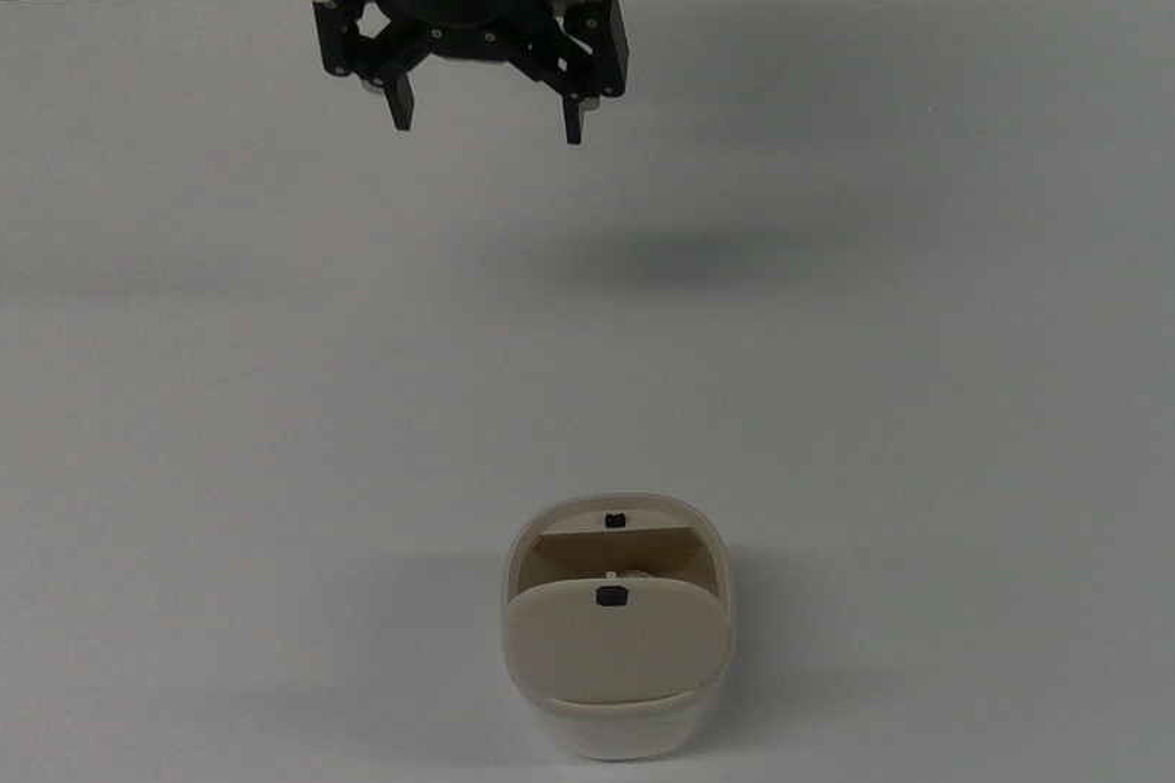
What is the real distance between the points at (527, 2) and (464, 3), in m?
0.041
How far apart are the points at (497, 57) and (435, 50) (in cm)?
3.0
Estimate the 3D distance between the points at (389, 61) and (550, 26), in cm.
8.2
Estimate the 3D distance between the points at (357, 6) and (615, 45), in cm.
12.7
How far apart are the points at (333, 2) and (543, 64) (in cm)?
10.2
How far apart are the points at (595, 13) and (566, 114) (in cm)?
7.9
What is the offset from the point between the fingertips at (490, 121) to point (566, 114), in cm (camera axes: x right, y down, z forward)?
4.5, 0.3, -2.8
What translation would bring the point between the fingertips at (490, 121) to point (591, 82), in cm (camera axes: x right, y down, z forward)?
6.0, -0.8, -4.5
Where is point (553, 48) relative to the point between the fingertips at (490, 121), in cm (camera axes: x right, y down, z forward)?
4.2, -2.1, -5.9
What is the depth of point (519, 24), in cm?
62.6
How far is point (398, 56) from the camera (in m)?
0.645
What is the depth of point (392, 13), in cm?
62.5
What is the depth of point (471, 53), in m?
0.647
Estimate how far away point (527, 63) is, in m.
0.643
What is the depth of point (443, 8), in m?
0.583
